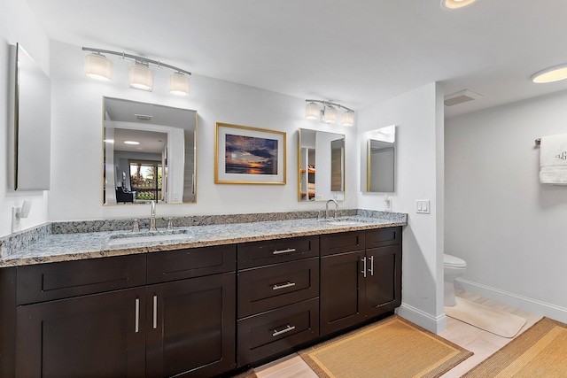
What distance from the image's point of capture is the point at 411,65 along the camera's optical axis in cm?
200

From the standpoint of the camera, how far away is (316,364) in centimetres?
183

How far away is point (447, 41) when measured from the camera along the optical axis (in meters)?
1.67

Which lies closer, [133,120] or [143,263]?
[143,263]

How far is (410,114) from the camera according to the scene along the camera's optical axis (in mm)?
2516

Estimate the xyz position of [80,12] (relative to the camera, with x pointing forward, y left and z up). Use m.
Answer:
(1.46, 1.14, 0.99)

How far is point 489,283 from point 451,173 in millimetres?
1349

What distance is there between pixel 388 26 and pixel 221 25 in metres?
0.99

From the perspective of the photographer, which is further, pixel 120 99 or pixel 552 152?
pixel 552 152

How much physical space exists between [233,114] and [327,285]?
1683 mm

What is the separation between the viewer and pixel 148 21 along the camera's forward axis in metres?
1.52

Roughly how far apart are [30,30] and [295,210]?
2.28 meters

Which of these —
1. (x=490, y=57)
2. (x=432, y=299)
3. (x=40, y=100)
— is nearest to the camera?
(x=40, y=100)

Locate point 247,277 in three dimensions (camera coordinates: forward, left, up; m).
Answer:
(1.71, 0.24, -0.58)

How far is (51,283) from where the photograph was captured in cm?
122

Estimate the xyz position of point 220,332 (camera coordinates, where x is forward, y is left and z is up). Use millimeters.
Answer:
(1617, 393, -891)

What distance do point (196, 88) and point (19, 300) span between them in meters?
1.76

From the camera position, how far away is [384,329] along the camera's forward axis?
7.52 feet

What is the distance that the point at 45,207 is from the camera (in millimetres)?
1699

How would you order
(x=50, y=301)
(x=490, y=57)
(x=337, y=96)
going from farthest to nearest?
(x=337, y=96) → (x=490, y=57) → (x=50, y=301)

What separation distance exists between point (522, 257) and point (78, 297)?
149 inches

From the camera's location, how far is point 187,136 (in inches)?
85.2

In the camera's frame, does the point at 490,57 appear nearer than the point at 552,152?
Yes
